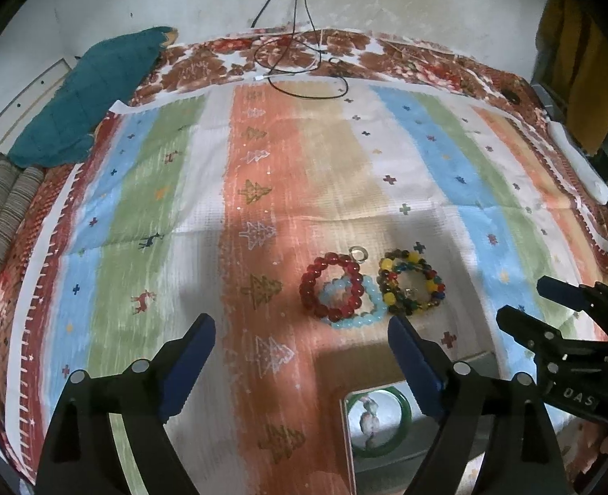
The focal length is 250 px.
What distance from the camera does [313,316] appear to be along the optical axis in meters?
0.236

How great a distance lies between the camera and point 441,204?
0.314 m

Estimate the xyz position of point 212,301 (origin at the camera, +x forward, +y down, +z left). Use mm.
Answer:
(235, 55, 92)

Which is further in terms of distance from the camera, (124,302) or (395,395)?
(124,302)

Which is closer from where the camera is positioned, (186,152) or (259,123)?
(186,152)

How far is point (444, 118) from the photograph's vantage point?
463mm

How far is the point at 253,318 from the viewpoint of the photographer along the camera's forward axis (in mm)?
230

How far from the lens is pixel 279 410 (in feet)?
0.601

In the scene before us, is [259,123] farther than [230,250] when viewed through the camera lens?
Yes

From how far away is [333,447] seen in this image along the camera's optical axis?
0.168 metres

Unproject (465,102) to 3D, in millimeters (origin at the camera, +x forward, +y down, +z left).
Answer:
(541, -440, -491)

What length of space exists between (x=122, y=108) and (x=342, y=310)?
67.9 centimetres

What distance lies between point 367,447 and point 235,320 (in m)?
0.179

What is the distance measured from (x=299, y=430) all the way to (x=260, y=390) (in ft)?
0.169

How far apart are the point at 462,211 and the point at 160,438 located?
0.391 metres

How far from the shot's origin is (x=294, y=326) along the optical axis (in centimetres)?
22.8

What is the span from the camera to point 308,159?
0.349 meters
